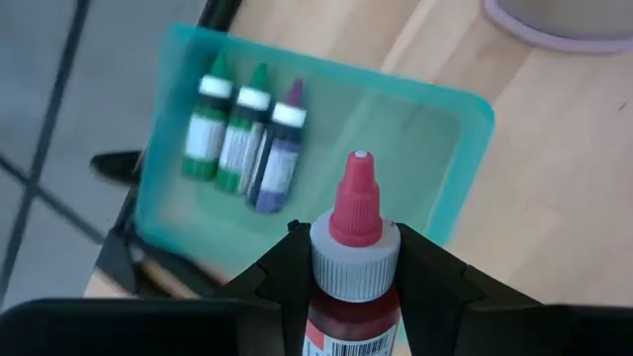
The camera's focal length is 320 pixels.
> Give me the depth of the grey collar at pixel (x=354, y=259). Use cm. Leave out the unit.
8.3
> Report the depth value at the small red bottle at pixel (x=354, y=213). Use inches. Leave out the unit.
3.3
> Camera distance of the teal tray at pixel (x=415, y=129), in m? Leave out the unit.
0.273
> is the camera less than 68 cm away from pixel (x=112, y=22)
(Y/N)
N.
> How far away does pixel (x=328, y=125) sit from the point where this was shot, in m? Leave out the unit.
0.294
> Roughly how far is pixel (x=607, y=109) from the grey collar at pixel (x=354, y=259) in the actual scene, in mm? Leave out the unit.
265
